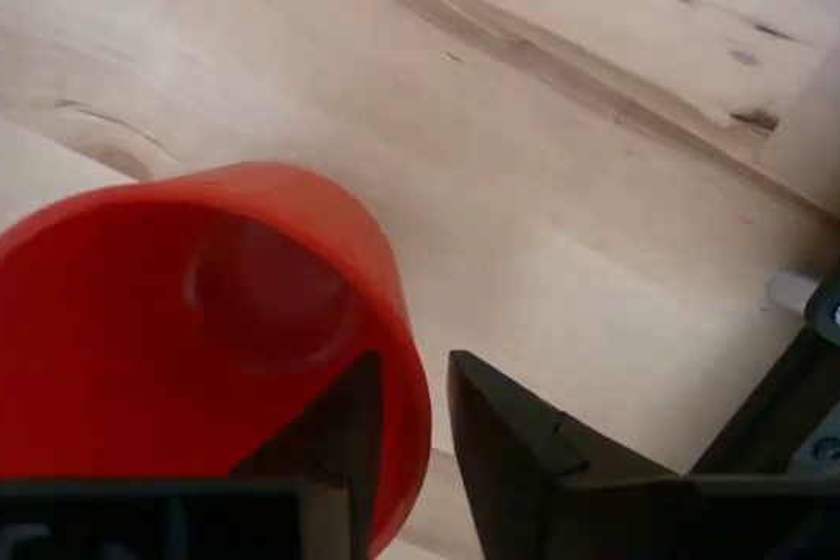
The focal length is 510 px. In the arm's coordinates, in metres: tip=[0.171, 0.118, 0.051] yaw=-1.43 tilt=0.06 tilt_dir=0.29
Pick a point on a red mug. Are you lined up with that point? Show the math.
Red mug: pixel (176, 350)
Spot straight below the gripper: (423, 368)
Error right in the picture: about -0.072 m
Error up in the picture: about -0.015 m (measured parallel to the ground, though from here the point appears above the landing spot)
Picture right, in the arm's axes = (cos(yaw), sin(yaw)) = (cos(-1.43), sin(-1.43)) = (0.140, -0.990)
Picture up, in the arm's axes = (-sin(yaw), cos(yaw)) = (0.990, 0.140)
Move = error right * picture right + error up * picture up = -0.072 * (0.140, -0.990) + (-0.015) * (0.990, 0.140) = (-0.025, 0.069) m
Goal = tip + move = (0.171, 0.118) + (-0.025, 0.069) = (0.146, 0.187) m
Length of the move = sqrt((-0.025)^2 + 0.069^2) = 0.073 m
Lined up (within 0.02 m)? 0.073 >= 0.02, so no
